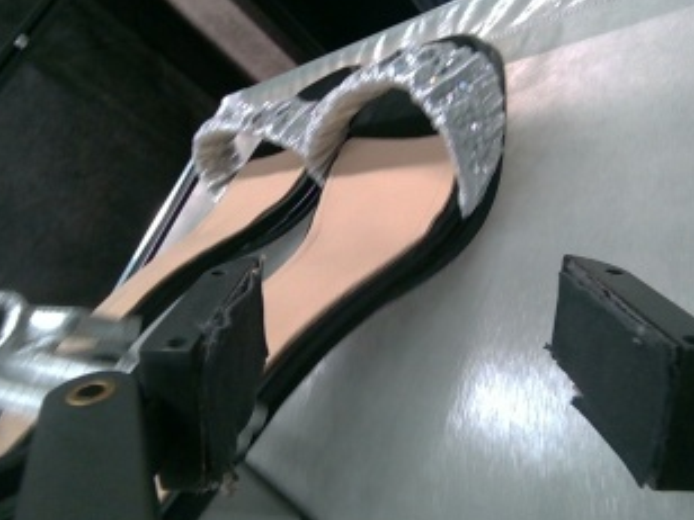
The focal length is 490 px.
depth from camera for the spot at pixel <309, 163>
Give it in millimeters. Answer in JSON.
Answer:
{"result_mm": 226}
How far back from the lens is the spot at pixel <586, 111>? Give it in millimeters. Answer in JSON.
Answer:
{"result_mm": 152}
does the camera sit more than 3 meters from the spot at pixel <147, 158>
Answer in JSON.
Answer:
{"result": false}
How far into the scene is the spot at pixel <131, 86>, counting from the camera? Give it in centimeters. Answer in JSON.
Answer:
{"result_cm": 128.3}
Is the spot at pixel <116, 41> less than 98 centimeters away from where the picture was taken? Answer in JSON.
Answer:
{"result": false}
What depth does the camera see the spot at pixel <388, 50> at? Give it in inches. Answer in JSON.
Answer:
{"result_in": 10.3}
